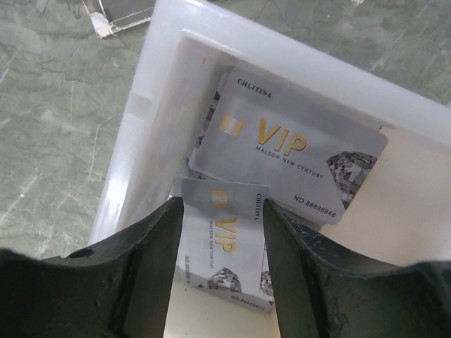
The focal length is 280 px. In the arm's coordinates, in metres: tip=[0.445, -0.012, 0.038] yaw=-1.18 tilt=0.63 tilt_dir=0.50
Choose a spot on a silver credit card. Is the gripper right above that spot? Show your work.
Silver credit card: at (225, 240)
Where the gripper would land: (227, 203)
Gap right in the picture ≈ -0.001 m
Gap up in the picture ≈ -0.023 m
Picture right, in the arm's axes = (cos(yaw), sin(yaw)) = (cos(-1.18), sin(-1.18)) = (0.381, -0.925)
Picture up, in the arm's axes = (-sin(yaw), cos(yaw)) = (0.925, 0.381)
Move = gap right × picture right + gap up × picture up = -0.001 × (0.381, -0.925) + (-0.023) × (0.925, 0.381) = (-0.022, -0.008) m
Target = tip + move = (0.445, -0.012) + (-0.022, -0.008) = (0.423, -0.020) m
Length of the move = √((-0.022)² + (-0.008)²) = 0.023 m
Lined up (within 0.02 m)? 0.023 ≥ 0.02, so no
